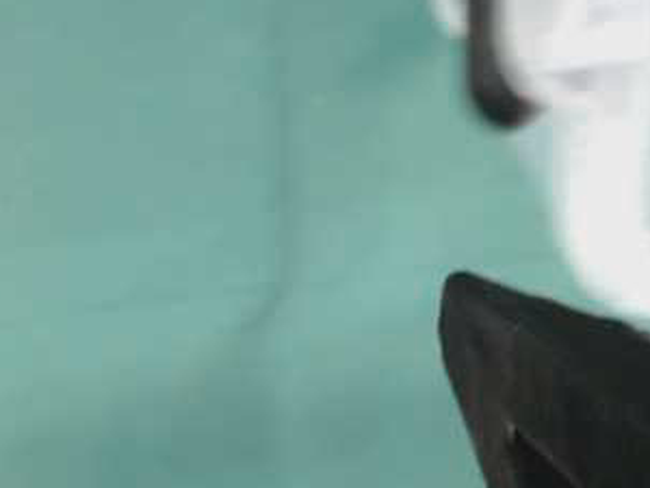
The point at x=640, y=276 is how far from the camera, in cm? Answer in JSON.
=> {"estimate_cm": 29.2}
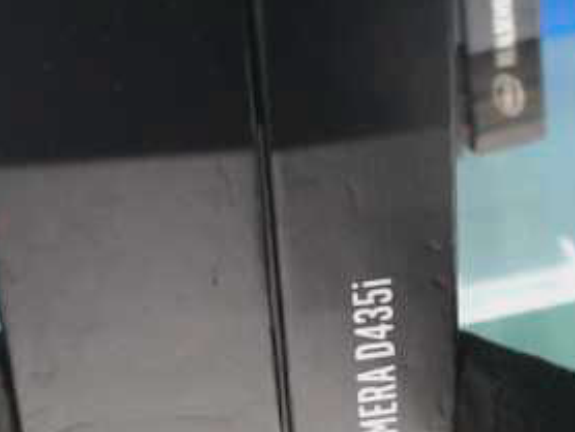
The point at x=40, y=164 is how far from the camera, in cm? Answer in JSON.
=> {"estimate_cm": 14.6}
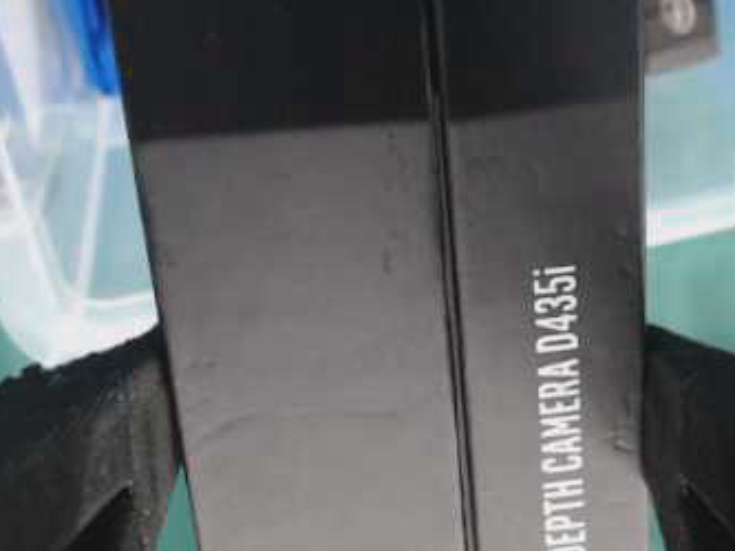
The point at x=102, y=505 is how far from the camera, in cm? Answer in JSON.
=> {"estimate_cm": 14.3}
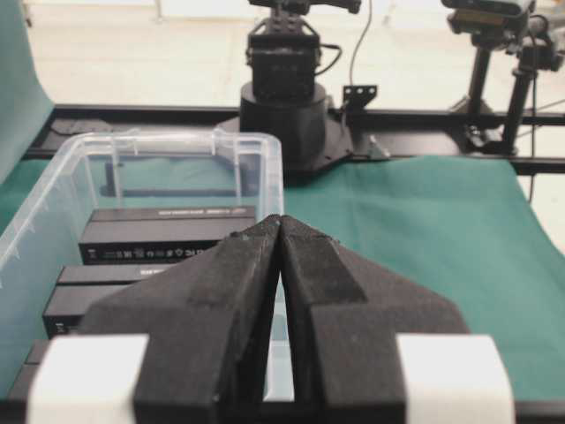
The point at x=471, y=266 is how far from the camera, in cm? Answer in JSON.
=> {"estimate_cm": 11.4}
